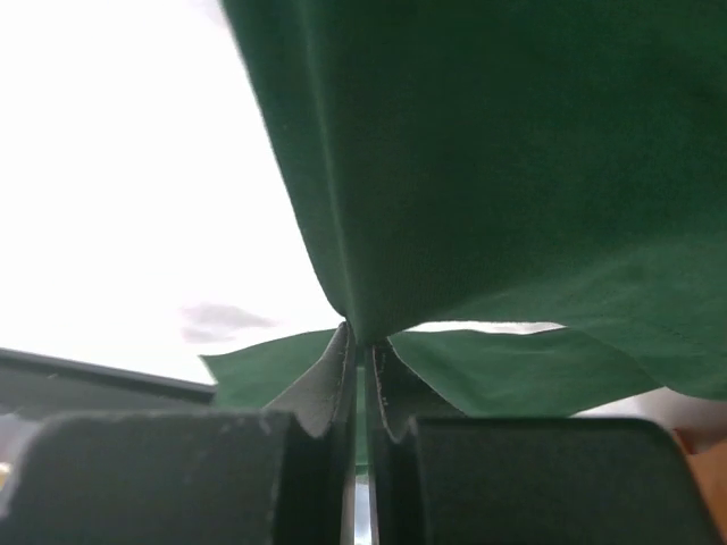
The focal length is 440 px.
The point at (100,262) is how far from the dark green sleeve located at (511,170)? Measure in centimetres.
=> 21.6 centimetres
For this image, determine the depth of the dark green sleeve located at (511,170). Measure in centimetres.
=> 13.9 centimetres
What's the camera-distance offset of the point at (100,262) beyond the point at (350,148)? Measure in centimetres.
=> 10.6 centimetres
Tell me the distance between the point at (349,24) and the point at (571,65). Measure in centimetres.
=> 5.8 centimetres
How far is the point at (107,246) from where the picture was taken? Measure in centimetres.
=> 22.8 centimetres
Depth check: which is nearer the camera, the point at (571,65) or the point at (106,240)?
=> The point at (571,65)
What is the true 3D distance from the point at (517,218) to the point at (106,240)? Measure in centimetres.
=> 19.7 centimetres
